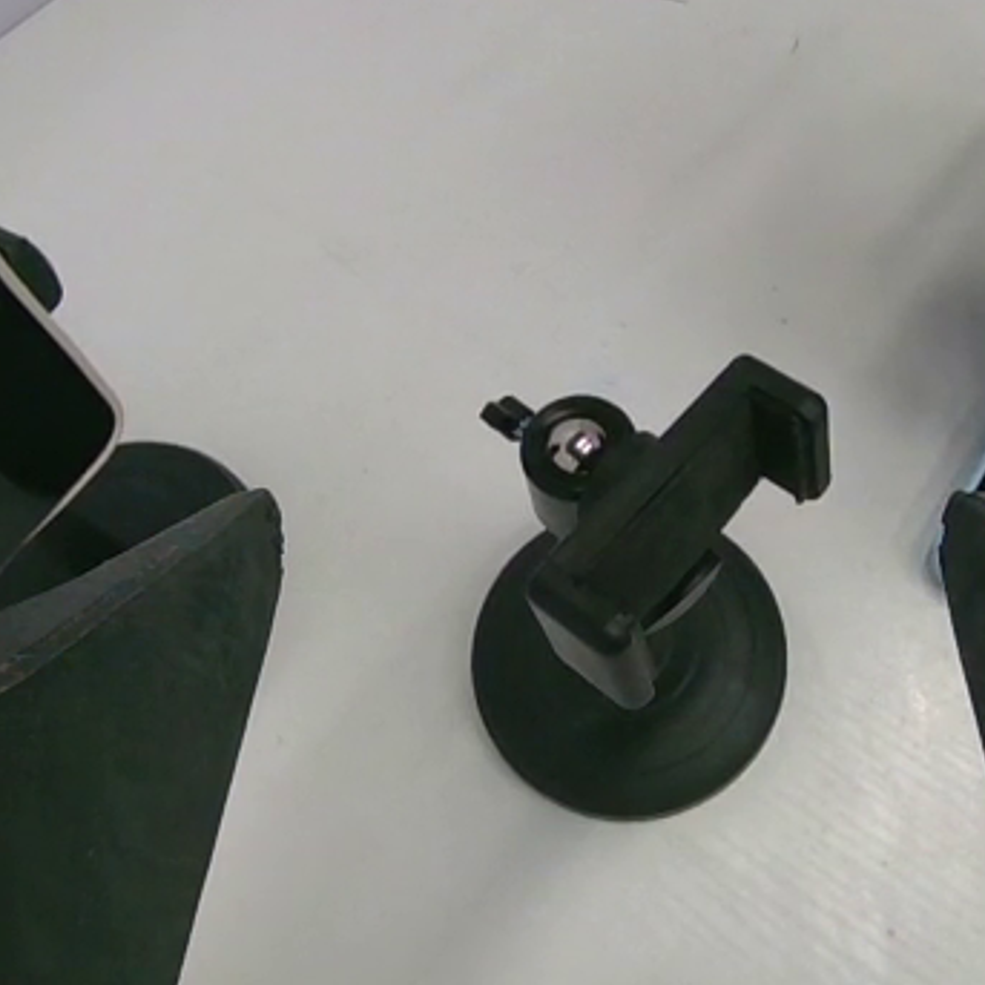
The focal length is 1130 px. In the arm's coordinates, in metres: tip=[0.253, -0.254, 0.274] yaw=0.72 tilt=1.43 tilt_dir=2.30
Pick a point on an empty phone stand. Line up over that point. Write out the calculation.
Empty phone stand: pixel (630, 601)
Spot straight below the gripper: (674, 850)
Gap right in the image ≈ -0.003 m
Gap up in the image ≈ 0.018 m
Image right, in the arm's axes = (cos(yaw), sin(yaw)) = (cos(0.72), sin(0.72)) = (0.752, 0.659)
Image up, in the arm's axes = (-sin(yaw), cos(yaw)) = (-0.659, 0.752)
Move = gap right × image right + gap up × image up = -0.003 × (0.752, 0.659) + 0.018 × (-0.659, 0.752) = (-0.014, 0.012) m
New position = tip + move = (0.253, -0.254) + (-0.014, 0.012) = (0.239, -0.242) m
Length of the move = √((-0.014)² + 0.012²) = 0.018 m
Already lined up (within 0.02 m)? 0.018 < 0.02, so yes
